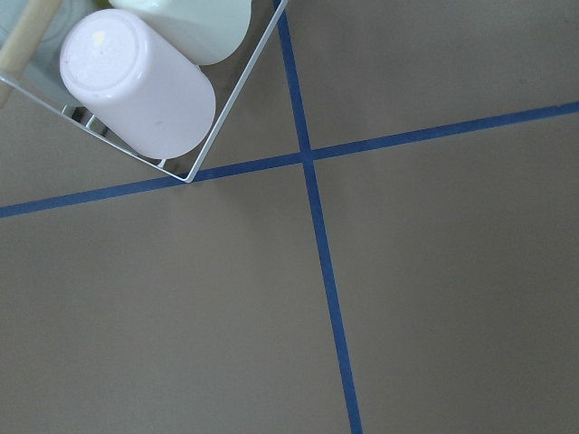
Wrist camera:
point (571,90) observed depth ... 38.2 cm
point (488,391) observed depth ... 36.9 cm
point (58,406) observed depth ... 38.1 cm
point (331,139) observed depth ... 38.7 cm
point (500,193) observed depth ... 37.9 cm
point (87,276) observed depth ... 38.7 cm
